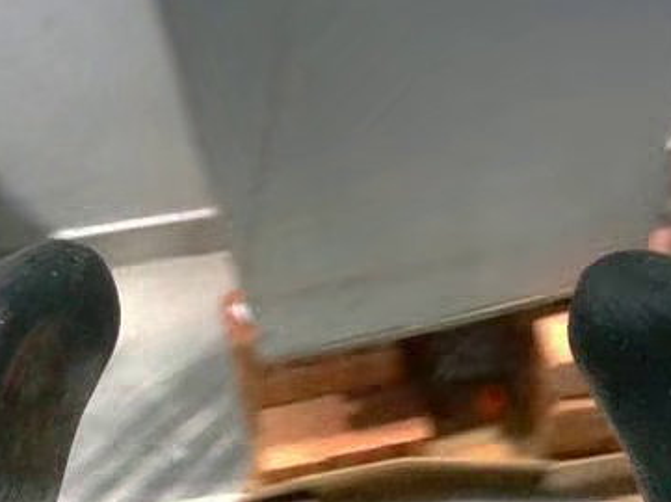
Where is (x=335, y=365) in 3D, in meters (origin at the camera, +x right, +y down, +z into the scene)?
(-0.001, 0.142, 0.945)

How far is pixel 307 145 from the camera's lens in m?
0.658

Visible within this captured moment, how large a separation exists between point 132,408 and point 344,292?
0.477m

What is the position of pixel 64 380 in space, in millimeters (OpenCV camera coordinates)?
(-30, 14, 83)

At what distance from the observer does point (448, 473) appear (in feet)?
2.984

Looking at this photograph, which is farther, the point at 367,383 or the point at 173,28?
the point at 367,383

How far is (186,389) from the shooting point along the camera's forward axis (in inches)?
43.60

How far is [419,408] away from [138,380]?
1.462 ft

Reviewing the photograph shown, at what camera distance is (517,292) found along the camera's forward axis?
32.43 inches

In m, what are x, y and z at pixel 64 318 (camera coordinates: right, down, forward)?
(-0.030, 0.008, 0.083)

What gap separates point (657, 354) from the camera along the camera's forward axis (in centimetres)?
8.4

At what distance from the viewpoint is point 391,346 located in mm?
936

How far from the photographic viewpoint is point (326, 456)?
2.970 ft

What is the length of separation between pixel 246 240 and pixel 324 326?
5.60 inches

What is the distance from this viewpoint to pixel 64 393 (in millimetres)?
83

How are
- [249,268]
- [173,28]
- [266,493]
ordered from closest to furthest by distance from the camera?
[173,28] < [249,268] < [266,493]

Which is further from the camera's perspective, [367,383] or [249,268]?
[367,383]

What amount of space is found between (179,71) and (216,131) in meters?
0.062

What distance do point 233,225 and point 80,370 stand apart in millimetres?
620

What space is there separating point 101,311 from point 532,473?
86.6 centimetres

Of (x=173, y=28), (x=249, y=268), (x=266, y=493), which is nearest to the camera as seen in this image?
(x=173, y=28)

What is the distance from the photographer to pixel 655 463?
0.284 ft
